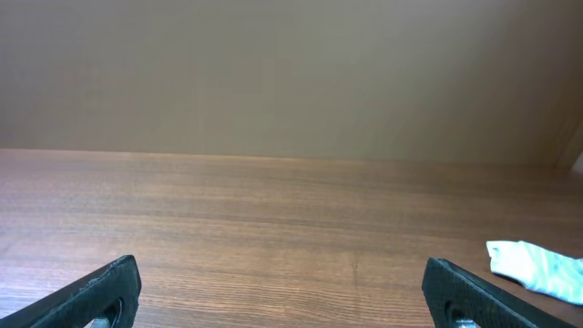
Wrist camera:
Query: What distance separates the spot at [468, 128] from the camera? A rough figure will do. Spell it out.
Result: five hundred eighty-two millimetres
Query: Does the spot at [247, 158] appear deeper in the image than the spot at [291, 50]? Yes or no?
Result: yes
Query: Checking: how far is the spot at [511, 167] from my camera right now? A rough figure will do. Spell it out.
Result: five hundred ninety-eight millimetres
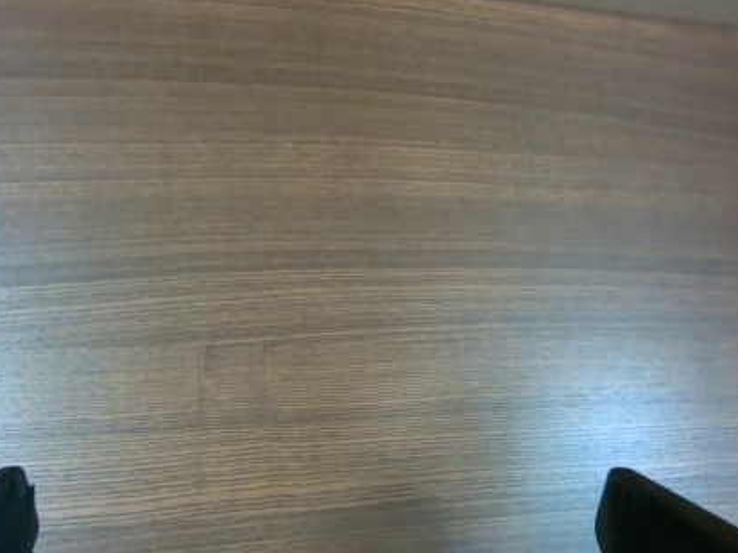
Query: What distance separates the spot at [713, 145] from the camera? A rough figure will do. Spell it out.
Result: five hundred nineteen millimetres
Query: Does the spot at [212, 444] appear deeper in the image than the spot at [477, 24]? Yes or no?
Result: no
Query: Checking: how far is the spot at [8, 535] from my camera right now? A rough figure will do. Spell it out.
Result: eighty-two millimetres
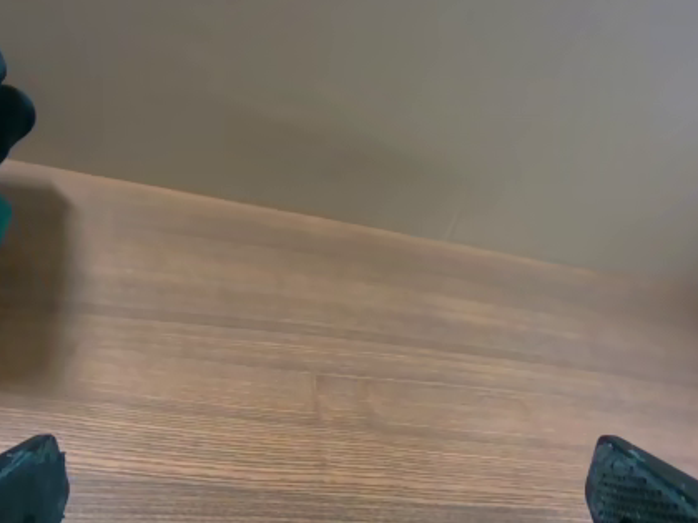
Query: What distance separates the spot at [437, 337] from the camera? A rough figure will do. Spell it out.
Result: four hundred seventy-seven millimetres
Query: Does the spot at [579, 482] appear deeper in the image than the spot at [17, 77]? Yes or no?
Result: no
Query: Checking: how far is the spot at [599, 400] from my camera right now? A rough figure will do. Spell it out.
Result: four hundred fifty-nine millimetres
